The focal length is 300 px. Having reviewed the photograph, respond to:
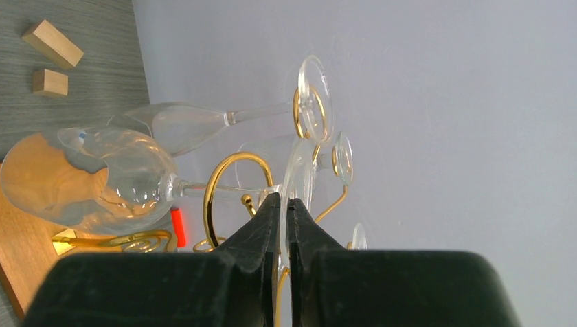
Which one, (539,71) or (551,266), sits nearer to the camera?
(539,71)

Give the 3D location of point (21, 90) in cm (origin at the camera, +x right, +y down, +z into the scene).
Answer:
(-30.4, -8.3, 33.7)

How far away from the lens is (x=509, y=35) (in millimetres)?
341

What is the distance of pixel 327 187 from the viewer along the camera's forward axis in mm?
461

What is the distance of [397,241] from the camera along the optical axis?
43.7cm

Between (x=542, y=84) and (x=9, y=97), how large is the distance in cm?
60.1

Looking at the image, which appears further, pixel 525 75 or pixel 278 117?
pixel 278 117

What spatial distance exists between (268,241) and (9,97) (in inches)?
15.69

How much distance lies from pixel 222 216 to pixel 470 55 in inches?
17.73

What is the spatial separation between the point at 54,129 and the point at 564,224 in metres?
0.636

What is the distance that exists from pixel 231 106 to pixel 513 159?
15.85 inches

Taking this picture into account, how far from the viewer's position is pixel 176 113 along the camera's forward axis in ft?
0.928

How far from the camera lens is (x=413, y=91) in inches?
15.35

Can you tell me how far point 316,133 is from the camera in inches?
9.37

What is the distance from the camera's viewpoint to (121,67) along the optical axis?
456mm

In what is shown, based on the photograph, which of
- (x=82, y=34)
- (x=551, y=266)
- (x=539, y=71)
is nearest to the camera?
(x=539, y=71)

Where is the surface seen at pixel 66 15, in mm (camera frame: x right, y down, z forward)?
(-290, -194, 387)

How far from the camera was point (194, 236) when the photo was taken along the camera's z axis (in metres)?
0.559

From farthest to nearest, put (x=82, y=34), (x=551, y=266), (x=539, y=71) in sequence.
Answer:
(x=82, y=34) > (x=551, y=266) > (x=539, y=71)

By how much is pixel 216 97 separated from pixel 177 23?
138mm

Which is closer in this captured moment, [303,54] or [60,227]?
[60,227]

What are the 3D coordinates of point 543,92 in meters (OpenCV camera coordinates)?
(0.295, -0.082, 0.339)

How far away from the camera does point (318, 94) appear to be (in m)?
0.247
